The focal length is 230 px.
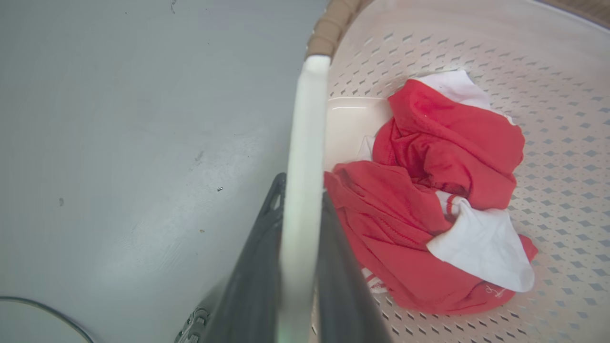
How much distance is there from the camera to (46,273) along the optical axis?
316 mm
